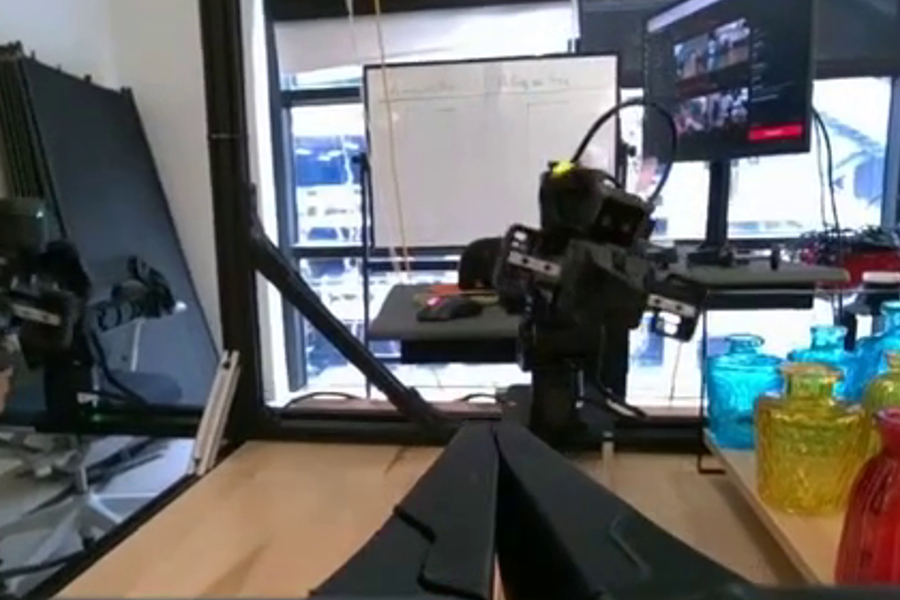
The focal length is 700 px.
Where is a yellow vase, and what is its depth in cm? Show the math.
Pixel: (808, 425)
Edges: (811, 365), (811, 513)
Size in pixels = 513 - 365 = 148 px
Physical size ≈ 10.6 cm
Depth = focal length · physical size / size in pixels = 700 · 10.6 / 148 = 50.1 cm
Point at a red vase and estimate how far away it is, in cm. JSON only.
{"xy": [890, 517], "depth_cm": 36.2}
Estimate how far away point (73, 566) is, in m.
0.54
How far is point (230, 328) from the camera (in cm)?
80.0
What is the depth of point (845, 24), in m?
3.14
